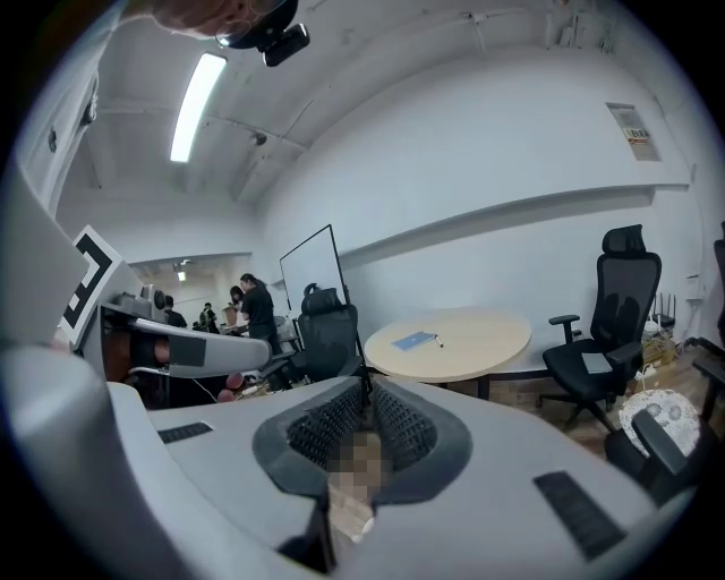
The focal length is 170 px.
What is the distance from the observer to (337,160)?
181.1cm

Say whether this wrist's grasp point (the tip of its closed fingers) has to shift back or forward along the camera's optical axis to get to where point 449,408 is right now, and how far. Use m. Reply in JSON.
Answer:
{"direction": "back", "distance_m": 0.045}

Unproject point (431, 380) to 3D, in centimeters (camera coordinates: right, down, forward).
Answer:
(26.1, 35.7, 60.0)

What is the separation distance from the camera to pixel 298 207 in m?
2.346

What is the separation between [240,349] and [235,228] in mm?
3874

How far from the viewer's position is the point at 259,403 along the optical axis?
61 millimetres

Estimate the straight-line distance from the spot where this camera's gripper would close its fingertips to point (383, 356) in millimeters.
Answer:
855

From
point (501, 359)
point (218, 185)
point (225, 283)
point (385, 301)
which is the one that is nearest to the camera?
point (501, 359)

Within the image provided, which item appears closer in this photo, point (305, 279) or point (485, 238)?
point (485, 238)

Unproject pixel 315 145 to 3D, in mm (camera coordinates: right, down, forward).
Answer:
(-701, -2058, 1990)

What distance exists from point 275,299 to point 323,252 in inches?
82.12

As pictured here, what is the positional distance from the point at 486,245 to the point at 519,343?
3.073 ft

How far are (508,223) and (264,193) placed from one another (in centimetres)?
398.0

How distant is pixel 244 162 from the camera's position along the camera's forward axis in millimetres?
2155

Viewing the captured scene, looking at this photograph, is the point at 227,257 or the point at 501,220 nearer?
the point at 501,220

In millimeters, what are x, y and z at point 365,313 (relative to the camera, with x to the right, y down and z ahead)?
(12, 298, 2072)

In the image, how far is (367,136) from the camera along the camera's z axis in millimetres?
1527

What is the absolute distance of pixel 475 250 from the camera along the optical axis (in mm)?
1288

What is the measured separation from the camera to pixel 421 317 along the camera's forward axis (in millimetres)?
1418

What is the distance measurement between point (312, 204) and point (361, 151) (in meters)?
0.959

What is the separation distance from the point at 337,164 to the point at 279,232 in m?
1.566

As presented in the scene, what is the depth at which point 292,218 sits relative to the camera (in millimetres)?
2450

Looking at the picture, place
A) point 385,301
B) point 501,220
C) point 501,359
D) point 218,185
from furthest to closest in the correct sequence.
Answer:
point 218,185 > point 385,301 > point 501,220 > point 501,359

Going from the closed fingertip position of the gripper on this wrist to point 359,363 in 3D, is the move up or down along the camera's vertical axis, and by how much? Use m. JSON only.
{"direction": "down", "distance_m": 0.372}

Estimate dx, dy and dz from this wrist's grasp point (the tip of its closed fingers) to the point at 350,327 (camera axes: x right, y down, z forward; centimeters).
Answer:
(-9.7, 24.3, 116.7)

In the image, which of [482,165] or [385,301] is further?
[385,301]

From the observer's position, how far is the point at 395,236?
1572 mm
